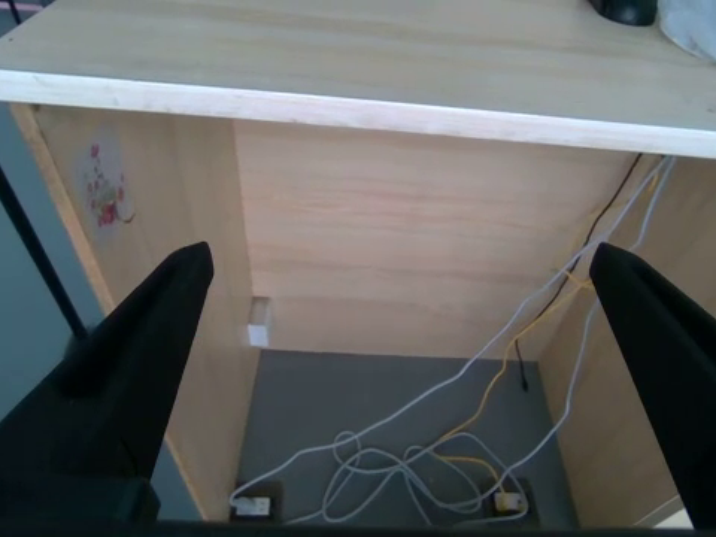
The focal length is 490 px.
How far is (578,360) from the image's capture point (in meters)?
1.087

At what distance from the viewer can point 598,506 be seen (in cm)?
98.2

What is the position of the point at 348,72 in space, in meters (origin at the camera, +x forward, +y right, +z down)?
(0.314, -0.006, -0.122)

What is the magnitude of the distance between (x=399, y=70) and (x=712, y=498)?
0.292m

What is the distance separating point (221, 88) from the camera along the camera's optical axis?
28.8 centimetres

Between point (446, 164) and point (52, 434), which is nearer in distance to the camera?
point (52, 434)

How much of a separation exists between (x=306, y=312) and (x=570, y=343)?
0.609 meters

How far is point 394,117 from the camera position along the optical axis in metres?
0.294

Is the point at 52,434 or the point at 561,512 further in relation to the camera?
the point at 561,512

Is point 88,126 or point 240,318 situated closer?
point 88,126

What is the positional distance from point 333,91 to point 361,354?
3.390ft

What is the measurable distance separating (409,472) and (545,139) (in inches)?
37.34

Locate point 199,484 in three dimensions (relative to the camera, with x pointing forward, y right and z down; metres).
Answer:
(0.777, -0.246, 0.337)

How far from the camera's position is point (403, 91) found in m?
0.301

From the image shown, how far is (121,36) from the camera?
32.5 centimetres

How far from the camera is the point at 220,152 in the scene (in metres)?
0.760

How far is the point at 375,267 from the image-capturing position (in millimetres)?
1061

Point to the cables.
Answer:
(445, 446)
